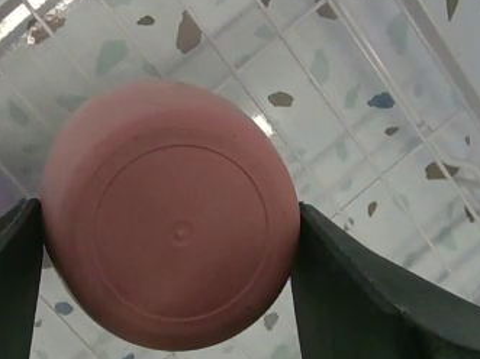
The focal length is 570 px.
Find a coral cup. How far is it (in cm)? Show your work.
Position in the image: (168, 233)
Opposite edges: (153, 81), (189, 349)
Size in the image = √((189 - 153)² + (349 - 81)²) = 270 px
Actual size ≈ 6.2 cm
Distance = focal length · actual size / size in the image = 570 · 6.2 / 270 = 13.1 cm
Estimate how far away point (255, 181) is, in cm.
12.4
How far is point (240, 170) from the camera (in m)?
0.124
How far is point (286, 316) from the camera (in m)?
0.327
